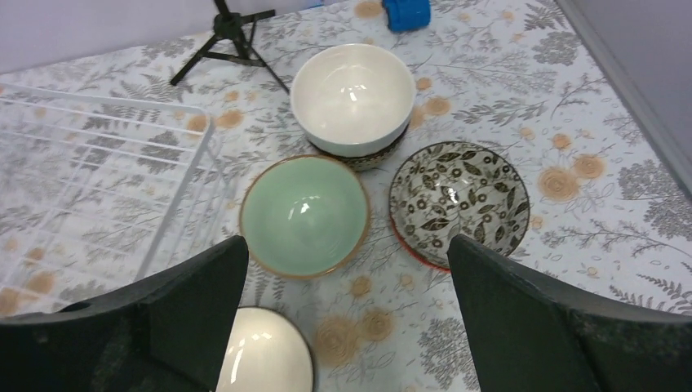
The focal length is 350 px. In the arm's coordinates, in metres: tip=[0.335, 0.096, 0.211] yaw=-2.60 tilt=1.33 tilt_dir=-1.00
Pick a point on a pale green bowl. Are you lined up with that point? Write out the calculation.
Pale green bowl: at (306, 204)
Where the gripper would land if lowered straight down: (374, 313)
Gap right in the picture ≈ -0.066 m
Gap up in the picture ≈ 0.109 m
Picture right, in the arm's axes = (cos(yaw), sin(yaw)) = (cos(-2.60), sin(-2.60)) = (-0.857, -0.516)
Picture up, in the arm's axes = (-sin(yaw), cos(yaw)) = (0.516, -0.857)
Move = gap right · picture right + gap up · picture up = -0.066 · (-0.857, -0.516) + 0.109 · (0.516, -0.857) = (0.113, -0.059) m
Target = tip + move = (0.335, 0.096) + (0.113, -0.059) = (0.448, 0.037) m
Length of the move = √(0.113² + (-0.059)²) = 0.127 m
Lined up (within 0.02 m)? 0.127 ≥ 0.02, so no
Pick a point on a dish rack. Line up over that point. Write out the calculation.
Dish rack: at (118, 184)
Where the gripper would land if lowered straight down: (374, 313)
Gap right in the picture ≈ -0.307 m
Gap up in the picture ≈ 0.157 m
Picture right, in the arm's axes = (cos(yaw), sin(yaw)) = (cos(-2.60), sin(-2.60)) = (-0.857, -0.516)
Picture up, in the arm's axes = (-sin(yaw), cos(yaw)) = (0.516, -0.857)
Move = gap right · picture right + gap up · picture up = -0.307 · (-0.857, -0.516) + 0.157 · (0.516, -0.857) = (0.344, 0.024) m
Target = tip + move = (0.335, 0.096) + (0.344, 0.024) = (0.679, 0.120) m
Length of the move = √(0.344² + 0.024²) = 0.345 m
Lined up to begin with (within 0.02 m)? 0.345 ≥ 0.02, so no
